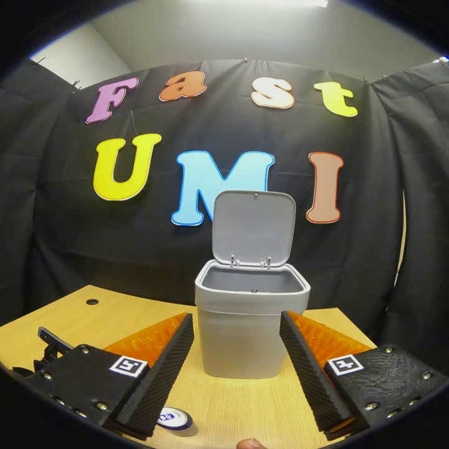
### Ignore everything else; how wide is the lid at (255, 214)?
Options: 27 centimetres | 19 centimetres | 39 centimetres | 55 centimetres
19 centimetres

